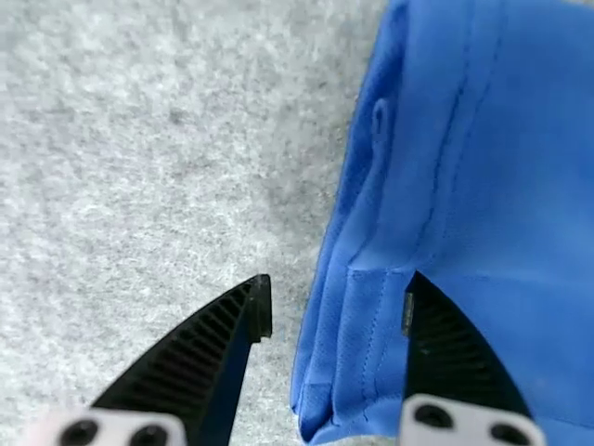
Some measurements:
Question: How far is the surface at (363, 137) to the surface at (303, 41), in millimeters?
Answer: Around 29 millimeters

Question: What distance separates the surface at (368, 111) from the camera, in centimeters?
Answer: Around 10.5 centimeters

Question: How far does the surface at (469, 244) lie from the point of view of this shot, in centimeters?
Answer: Around 12.0 centimeters

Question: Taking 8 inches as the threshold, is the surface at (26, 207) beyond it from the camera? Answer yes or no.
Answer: No

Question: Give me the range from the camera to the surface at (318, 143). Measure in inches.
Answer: Around 4.2 inches

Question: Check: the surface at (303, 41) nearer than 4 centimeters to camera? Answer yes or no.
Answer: No

